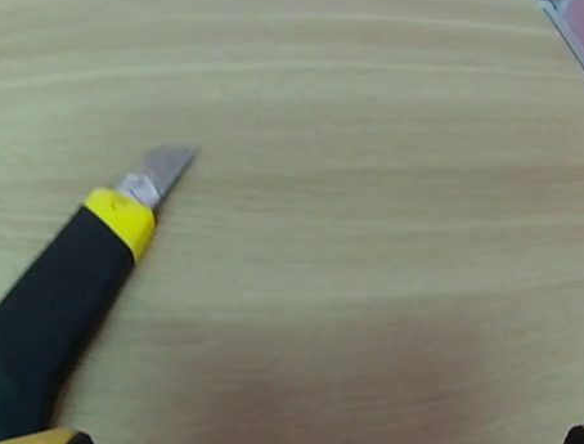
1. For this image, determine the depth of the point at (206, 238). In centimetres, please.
That's 22.0cm.
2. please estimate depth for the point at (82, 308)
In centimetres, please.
Roughly 18.1cm from the viewpoint.
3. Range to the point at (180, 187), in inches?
The depth is 9.2in.
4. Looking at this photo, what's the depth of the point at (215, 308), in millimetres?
It's 203mm away.
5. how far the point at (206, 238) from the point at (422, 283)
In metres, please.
It's about 0.091m.
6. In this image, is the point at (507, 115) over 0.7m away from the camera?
No.
